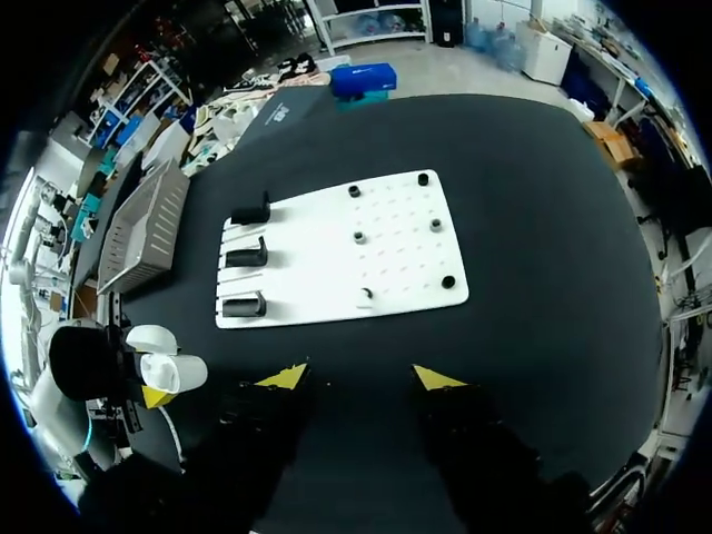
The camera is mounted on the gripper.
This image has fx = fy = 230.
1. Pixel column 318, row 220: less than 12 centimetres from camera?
no
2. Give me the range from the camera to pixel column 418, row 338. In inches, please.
8.5 inches
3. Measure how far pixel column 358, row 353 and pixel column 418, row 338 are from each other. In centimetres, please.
6.1 centimetres
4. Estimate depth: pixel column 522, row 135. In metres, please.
0.246 metres
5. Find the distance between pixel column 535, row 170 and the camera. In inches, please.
9.0 inches
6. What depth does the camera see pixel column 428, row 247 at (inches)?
9.0 inches
